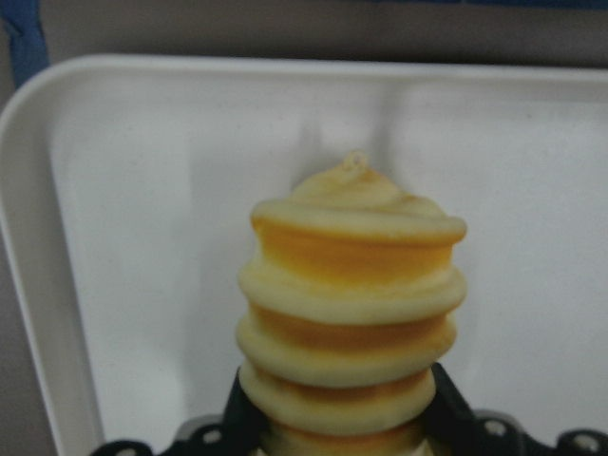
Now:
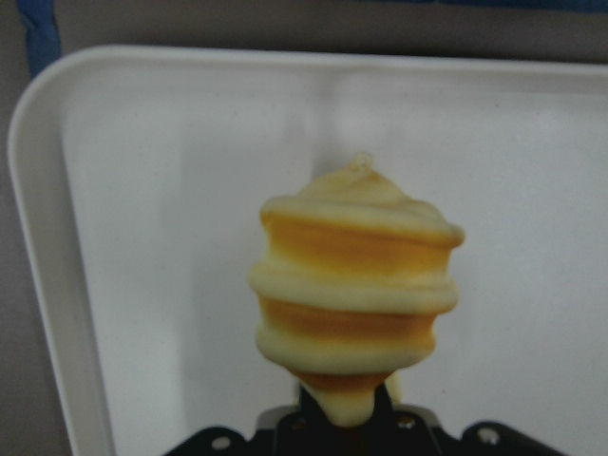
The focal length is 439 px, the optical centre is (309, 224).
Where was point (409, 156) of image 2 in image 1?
[431, 171]
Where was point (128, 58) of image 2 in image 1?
[120, 68]
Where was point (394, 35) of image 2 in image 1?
[416, 39]
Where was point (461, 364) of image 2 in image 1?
[483, 392]
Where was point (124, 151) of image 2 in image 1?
[119, 168]
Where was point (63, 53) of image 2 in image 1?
[50, 62]
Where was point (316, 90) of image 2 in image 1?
[328, 101]
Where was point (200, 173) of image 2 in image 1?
[202, 191]
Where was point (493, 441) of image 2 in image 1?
on the gripper
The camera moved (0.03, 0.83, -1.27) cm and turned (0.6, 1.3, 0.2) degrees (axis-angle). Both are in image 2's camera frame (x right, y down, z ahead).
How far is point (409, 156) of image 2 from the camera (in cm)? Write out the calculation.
Match in image 1: (431, 171)
Lens distortion: small
Without the rotation = (431, 171) rotated by (-0.6, -1.3, -0.2) degrees = (420, 176)
Shift in y = 176 − 156 = 20 px
Pixels from centre = 176 − 224 = -48 px
Depth = (focal length × move down − pixels from centre × move ahead) / shift = (439 × 0.83 − (-48) × (-1.27)) / 20 = (364.37 − 60.96) / 20 = 303.41 / 20 = 15.2 cm
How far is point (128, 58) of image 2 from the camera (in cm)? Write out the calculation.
Match in image 1: (120, 68)
Lens distortion: small
Without the rotation = (120, 68) rotated by (-0.6, -1.3, -0.2) degrees = (108, 72)
Shift in x = 108 − 128 = -20 px
Pixels from centre = 108 − 309 = -201 px
Depth = (focal length × move right − pixels from centre × move ahead) / shift = (439 × 0.03 − (-201) × (-1.27)) / (-20) = (13.17 − 255.27) / (-20) = -242.1 / (-20) = 12.1 cm
